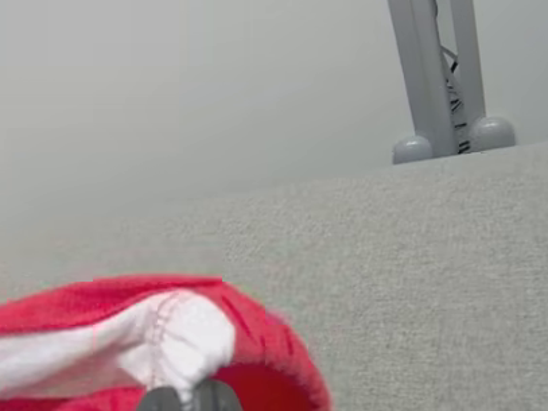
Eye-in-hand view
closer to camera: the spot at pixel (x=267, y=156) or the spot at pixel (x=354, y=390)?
The spot at pixel (x=354, y=390) is in front.
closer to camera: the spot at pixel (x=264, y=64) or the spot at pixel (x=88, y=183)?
The spot at pixel (x=264, y=64) is in front.
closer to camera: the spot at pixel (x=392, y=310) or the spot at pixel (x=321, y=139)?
The spot at pixel (x=392, y=310) is in front.
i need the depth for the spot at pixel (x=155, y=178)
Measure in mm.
Roughly 782 millimeters.
